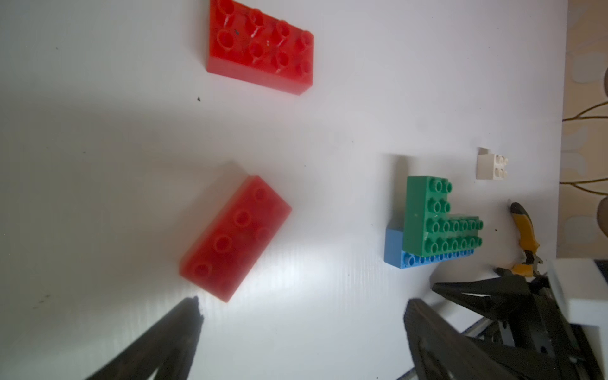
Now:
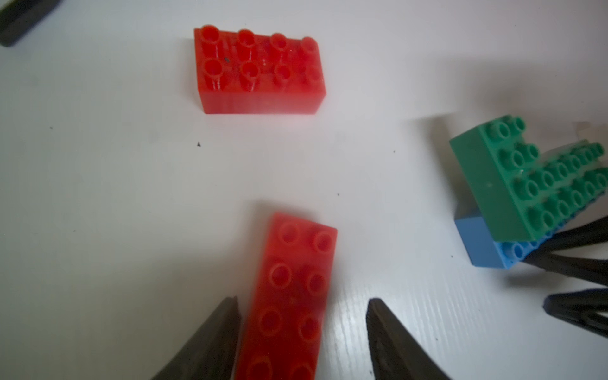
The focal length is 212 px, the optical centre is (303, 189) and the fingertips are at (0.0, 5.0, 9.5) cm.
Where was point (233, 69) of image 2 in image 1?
[241, 43]
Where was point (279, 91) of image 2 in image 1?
[275, 72]
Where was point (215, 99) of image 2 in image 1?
[221, 64]
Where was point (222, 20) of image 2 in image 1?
out of view
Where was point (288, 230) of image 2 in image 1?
[260, 191]
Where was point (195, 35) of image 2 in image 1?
[211, 1]
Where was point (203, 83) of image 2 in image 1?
[214, 50]
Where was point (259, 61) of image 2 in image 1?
[264, 42]
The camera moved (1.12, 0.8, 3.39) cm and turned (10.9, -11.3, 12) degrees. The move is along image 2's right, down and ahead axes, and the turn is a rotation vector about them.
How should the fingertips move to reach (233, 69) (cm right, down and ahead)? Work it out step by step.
In image 1: (241, 43)
Lens distortion: small
Corrected for the turn = (241, 43) rotated by (-10.9, 11.3, -12) degrees = (267, 110)
Parallax in y = 110 - 69 = 41 px
Pixels from centre = 110 - 189 = -79 px
Depth = (focal length * move down - pixels from centre * move ahead) / parallax = (212 * 0.8 - (-79) * 3.39) / 41 = (169.6 - (-267.81)) / 41 = 437.41 / 41 = 10.7 cm
Right of the camera ≈ -3.5 cm
Down from the camera ≈ -5.7 cm
Offset = (right, down, depth) - fingertips = (-3.5, -5.7, 10.7) - (0.0, 5.0, 9.5) = (-3.5, -10.7, 1.2) cm
Would closing now pinch that exact spot? no
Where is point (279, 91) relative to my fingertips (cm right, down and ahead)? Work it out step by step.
In image 1: (275, 72)
Lens distortion: small
Corrected for the turn = (275, 72) rotated by (-10.9, 11.3, -12) degrees = (300, 125)
Parallax in y = 125 - 91 = 34 px
Pixels from centre = 125 - 189 = -64 px
Depth = (focal length * move down - pixels from centre * move ahead) / parallax = (212 * 0.8 - (-64) * 3.39) / 34 = (169.6 - (-216.96)) / 34 = 386.56 / 34 = 11.4 cm
Right of the camera ≈ -1.3 cm
Down from the camera ≈ -4.9 cm
Offset = (right, down, depth) - fingertips = (-1.3, -4.9, 11.4) - (0.0, 5.0, 9.5) = (-1.3, -9.9, 1.9) cm
Would closing now pinch that exact spot? no
